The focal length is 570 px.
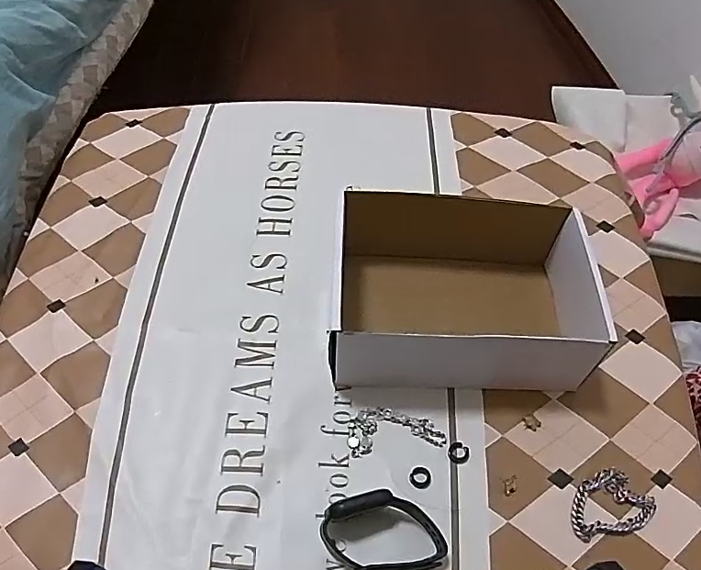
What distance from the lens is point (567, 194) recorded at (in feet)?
1.693

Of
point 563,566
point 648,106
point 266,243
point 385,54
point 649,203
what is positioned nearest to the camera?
point 563,566

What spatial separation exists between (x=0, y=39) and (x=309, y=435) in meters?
0.514

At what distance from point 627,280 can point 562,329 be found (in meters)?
0.099

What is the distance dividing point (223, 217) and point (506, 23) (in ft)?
5.257

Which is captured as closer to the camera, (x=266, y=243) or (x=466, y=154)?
(x=266, y=243)

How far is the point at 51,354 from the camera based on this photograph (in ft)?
1.280

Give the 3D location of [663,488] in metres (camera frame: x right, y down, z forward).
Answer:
(0.229, 0.136, 0.343)

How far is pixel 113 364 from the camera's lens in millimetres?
387

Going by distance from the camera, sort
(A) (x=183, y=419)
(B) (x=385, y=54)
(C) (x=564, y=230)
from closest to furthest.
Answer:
1. (A) (x=183, y=419)
2. (C) (x=564, y=230)
3. (B) (x=385, y=54)

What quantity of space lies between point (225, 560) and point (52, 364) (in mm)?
203

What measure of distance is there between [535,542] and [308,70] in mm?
1351

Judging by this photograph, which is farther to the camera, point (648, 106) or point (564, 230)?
point (648, 106)

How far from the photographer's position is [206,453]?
1.146 ft

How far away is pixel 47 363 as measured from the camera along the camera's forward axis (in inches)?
15.18

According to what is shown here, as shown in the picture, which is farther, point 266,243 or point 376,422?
point 266,243

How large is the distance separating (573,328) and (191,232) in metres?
0.315

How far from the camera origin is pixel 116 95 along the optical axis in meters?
1.359

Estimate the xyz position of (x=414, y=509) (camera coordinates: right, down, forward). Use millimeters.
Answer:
(38, 132, 313)

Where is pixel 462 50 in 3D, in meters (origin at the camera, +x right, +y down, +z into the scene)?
(0.324, -0.701, 1.543)

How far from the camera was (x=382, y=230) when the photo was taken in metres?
0.431

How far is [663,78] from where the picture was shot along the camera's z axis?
112.5 cm

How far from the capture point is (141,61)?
4.810 feet
